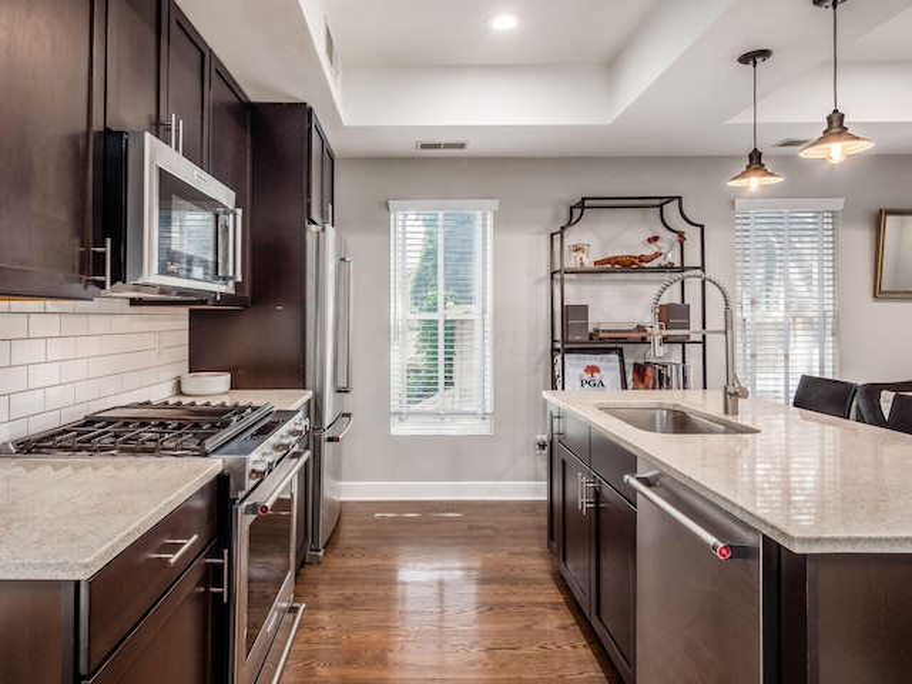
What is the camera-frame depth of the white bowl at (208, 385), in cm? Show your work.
Edges: (179, 384), (231, 382)
Actual size across the line of sight ≈ 25.7 cm
Size in pixels = √((231 − 179)² + (384 − 382)²) = 52 px
Focal length ≈ 550 px
Depth = focal length × actual size / size in pixels = 550 × 25.7 / 52 = 271.8 cm
